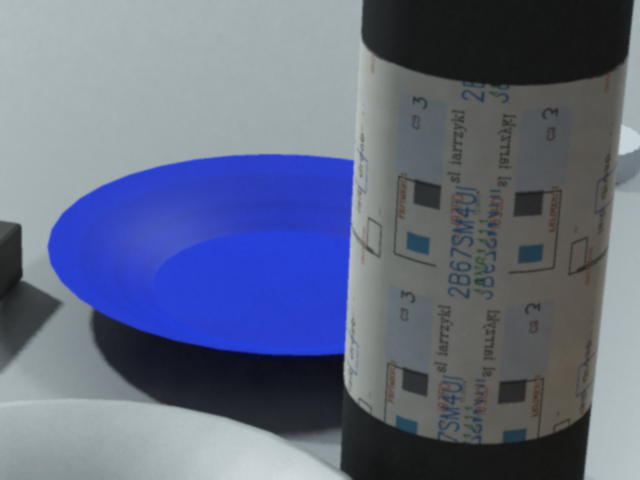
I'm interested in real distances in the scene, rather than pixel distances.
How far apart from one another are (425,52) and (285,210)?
10.79 inches

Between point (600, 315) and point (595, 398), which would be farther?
point (595, 398)

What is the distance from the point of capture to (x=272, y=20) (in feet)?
3.505

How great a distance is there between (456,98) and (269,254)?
25.0 cm

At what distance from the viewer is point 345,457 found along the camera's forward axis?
63.5cm

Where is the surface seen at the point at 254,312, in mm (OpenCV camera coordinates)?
(-24, 26, 752)

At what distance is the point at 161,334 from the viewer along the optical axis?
0.695 m

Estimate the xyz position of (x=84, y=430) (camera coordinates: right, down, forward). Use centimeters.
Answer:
(-7.3, 5.9, 63.9)

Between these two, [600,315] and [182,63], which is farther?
[182,63]

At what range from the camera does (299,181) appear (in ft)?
2.740

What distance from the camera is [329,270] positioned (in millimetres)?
787

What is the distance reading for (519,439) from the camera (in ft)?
1.973

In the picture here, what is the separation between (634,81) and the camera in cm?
100.4

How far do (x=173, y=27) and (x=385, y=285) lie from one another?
48.4cm

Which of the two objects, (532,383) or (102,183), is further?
(102,183)

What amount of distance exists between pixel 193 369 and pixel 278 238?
10.7 centimetres

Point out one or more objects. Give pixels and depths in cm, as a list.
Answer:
- plate (219, 253): 79.7 cm

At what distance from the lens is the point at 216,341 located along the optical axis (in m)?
0.718
